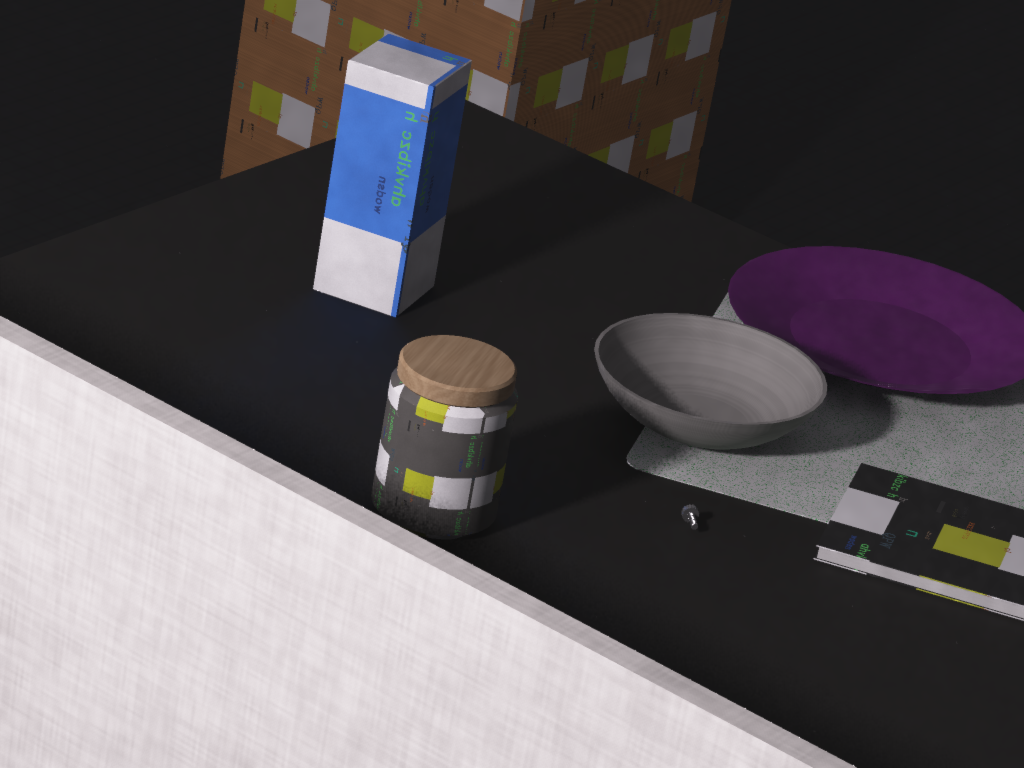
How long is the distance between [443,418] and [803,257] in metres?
0.59

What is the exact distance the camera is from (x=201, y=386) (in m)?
2.83

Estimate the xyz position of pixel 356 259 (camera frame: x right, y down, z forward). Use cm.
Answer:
(-11.7, -9.3, 297.8)

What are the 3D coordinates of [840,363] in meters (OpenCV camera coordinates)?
(0.250, -0.016, 3.026)

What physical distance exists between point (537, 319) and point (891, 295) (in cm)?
30.7

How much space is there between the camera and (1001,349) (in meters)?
3.08

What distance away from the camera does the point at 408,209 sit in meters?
2.94

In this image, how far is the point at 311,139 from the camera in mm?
5035

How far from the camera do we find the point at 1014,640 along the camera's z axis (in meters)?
2.70

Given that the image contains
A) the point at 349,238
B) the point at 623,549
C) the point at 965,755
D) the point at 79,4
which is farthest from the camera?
the point at 79,4

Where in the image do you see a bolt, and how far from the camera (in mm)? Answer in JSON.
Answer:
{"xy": [690, 515], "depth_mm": 2764}

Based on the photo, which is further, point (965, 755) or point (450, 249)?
point (450, 249)

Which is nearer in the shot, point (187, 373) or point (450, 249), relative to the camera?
point (187, 373)

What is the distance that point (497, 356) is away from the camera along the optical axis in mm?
2689

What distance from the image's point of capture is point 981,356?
10.077 feet

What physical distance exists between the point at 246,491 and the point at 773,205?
330.0cm

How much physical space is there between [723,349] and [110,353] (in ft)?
1.50

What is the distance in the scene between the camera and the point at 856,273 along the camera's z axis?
10.347 ft

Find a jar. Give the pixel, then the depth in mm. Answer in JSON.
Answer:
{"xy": [445, 437], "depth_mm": 2651}
